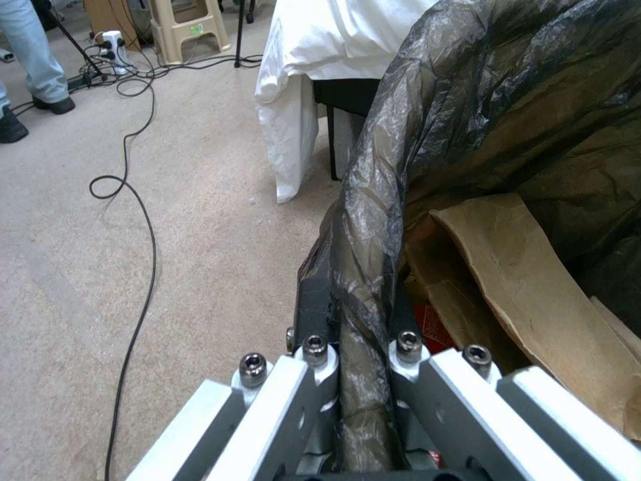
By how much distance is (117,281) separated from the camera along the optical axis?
78.4 centimetres

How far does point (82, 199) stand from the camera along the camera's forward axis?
101.7 cm

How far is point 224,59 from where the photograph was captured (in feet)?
5.695

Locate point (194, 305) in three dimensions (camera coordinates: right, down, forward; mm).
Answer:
(-279, 108, 723)

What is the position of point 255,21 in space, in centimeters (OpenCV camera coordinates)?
(-42.8, -110.0, 216.2)

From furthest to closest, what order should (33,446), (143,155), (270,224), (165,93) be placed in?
(165,93) > (143,155) > (270,224) > (33,446)

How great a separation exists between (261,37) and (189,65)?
18.35 inches

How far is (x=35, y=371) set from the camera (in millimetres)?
647

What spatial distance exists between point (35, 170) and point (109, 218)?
1.546 ft

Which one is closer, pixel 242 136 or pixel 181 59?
pixel 242 136

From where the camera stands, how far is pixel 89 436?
0.558 meters

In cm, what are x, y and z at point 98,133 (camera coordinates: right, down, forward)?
(-88.6, -32.2, 129.0)

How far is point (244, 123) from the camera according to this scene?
49.73 inches

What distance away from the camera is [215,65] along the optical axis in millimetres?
1701

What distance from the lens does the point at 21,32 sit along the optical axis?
131.3cm

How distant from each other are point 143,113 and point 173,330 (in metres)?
1.005

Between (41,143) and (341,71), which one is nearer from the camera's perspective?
(341,71)

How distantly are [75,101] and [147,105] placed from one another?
1.333ft

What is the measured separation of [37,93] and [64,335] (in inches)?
47.43

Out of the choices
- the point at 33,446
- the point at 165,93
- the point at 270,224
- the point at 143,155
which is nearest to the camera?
the point at 33,446

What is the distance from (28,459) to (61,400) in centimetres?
8.0

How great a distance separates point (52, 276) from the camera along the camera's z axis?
811 mm

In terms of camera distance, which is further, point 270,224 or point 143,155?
point 143,155
